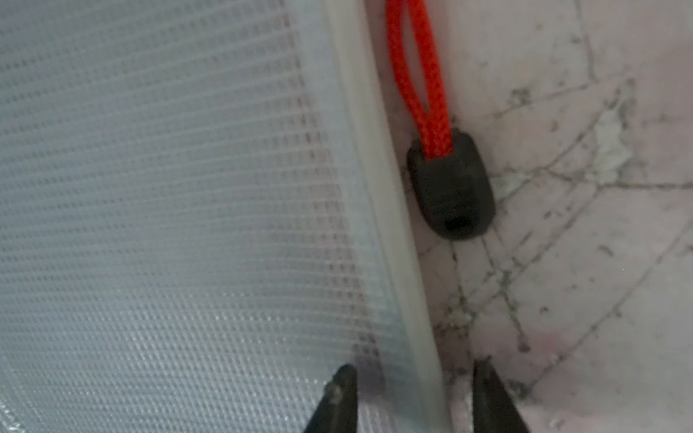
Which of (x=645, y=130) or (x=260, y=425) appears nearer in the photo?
(x=645, y=130)

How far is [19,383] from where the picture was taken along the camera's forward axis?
6.67 inches

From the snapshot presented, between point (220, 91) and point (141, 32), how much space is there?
2.1 cm

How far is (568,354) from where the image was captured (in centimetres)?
8.4

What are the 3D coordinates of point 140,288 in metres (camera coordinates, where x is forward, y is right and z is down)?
(0.121, -0.054, 0.017)

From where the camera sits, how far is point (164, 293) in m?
0.12

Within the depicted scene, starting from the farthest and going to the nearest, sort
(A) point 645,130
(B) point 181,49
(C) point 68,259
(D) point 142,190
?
(C) point 68,259 → (D) point 142,190 → (B) point 181,49 → (A) point 645,130

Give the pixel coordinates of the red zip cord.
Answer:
(410, 2)

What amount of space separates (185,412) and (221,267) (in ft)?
0.18

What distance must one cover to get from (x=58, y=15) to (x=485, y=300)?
0.11 metres

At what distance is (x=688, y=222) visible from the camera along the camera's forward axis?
0.07 metres

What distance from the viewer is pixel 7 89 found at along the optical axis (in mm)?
111

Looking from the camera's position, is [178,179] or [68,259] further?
[68,259]

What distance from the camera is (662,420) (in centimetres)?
8.2

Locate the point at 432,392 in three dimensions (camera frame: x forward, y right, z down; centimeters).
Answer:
(9.2, 2.0, 3.6)

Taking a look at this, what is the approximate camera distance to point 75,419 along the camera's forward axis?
0.16 m

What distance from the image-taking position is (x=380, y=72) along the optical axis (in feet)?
0.24

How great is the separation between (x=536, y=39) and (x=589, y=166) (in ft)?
0.08

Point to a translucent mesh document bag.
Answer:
(103, 94)
